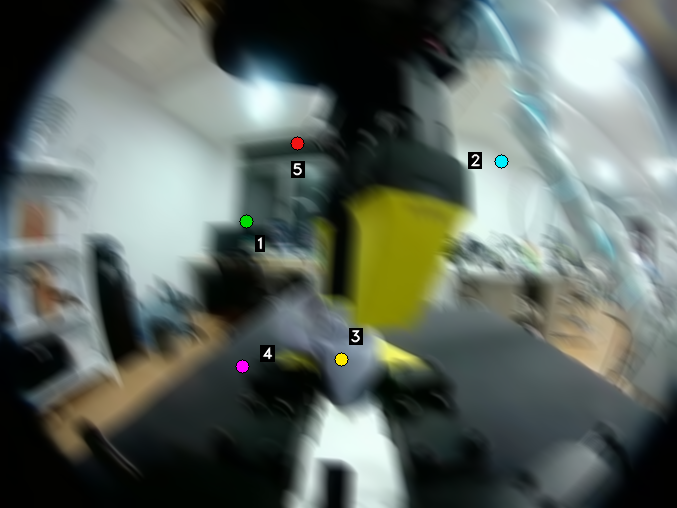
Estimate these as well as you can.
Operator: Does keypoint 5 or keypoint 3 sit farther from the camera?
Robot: keypoint 5
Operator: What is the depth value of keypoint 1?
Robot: approx. 3.16m
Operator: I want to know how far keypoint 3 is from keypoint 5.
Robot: approx. 3.47m
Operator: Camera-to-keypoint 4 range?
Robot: approx. 0.30m
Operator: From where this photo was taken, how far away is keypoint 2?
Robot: approx. 2.54m
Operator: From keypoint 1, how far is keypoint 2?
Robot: approx. 4.04m
